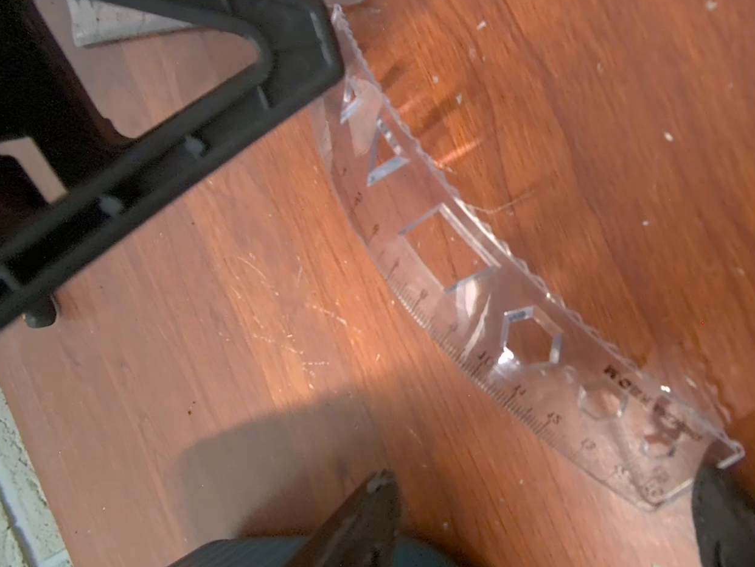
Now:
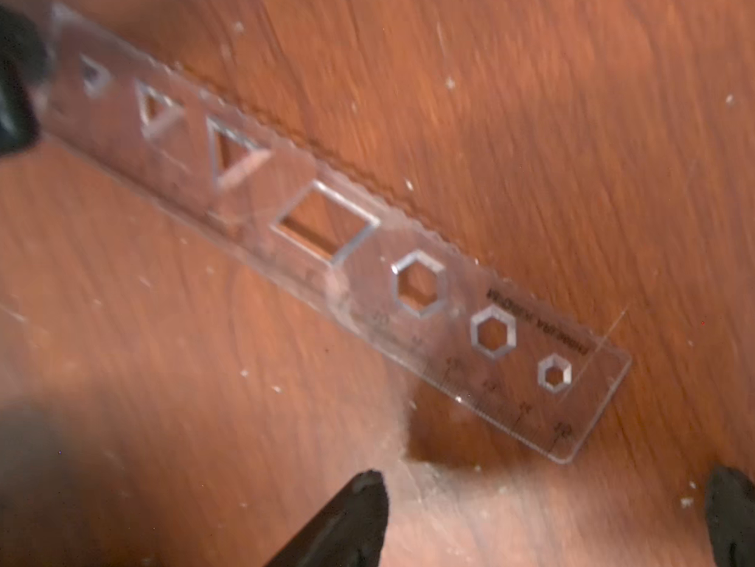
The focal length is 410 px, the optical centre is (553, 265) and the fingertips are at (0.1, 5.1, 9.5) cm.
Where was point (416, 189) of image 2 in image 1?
[677, 138]
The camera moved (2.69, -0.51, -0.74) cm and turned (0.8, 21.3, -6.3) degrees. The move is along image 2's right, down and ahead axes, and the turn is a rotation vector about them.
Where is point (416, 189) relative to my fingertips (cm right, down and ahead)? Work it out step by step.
Match in image 1: (677, 138)
Lens distortion: small
Without the rotation = (677, 138) rotated by (-0.8, -21.3, 6.3) degrees = (533, 155)
Parallax in x = 533 - 416 = 117 px
Pixels from centre = 533 - 553 = -20 px
Depth = (focal length × move right - pixels from centre × move ahead) / parallax = (410 × 2.69 - (-20) × (-0.74)) / 117 = (1102.9 - 14.8) / 117 = 1088.1 / 117 = 9.3 cm
Right of the camera = (x - centre x) × depth / focal length = (416 - 553) × 9.3 / 410 = -3.1 cm
Down from the camera = (y - centre y) × depth / focal length = (189 - 265) × 9.3 / 410 = -1.7 cm
From the fingertips = (right, down, depth) - fingertips = (-3.1, -1.7, 9.3) - (0.1, 5.1, 9.5) = (-3.2, -6.8, -0.2) cm
Is that point where the fingertips would close? no
